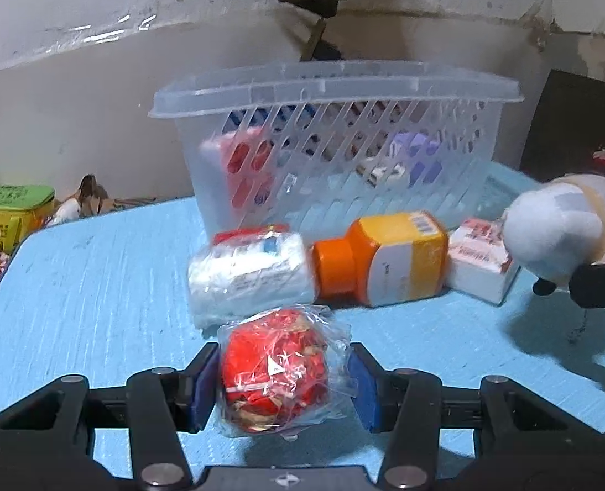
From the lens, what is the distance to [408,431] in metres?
0.074

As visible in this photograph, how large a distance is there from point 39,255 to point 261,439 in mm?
291

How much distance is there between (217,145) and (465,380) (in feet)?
0.680

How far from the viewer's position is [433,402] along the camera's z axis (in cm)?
8.6

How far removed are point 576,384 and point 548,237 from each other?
9.9 cm

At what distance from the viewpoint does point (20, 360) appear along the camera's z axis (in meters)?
0.208

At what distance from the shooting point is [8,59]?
77.9 cm

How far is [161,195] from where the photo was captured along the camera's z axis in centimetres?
105.5

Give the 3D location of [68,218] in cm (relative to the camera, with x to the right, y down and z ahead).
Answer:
(-58.9, -7.1, 92.3)

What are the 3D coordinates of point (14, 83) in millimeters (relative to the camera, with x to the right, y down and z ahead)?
(-734, -428, 811)

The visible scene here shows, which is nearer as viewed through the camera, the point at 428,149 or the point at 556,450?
the point at 556,450

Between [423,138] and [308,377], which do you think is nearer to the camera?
[308,377]

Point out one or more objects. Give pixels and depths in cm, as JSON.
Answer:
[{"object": "white wrapped roll", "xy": [250, 276], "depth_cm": 21.6}]

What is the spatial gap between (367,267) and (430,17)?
108.0 cm

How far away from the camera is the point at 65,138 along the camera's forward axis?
0.916 meters

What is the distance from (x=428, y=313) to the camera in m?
0.240

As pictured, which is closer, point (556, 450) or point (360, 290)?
point (556, 450)

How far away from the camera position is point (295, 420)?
12.3 centimetres
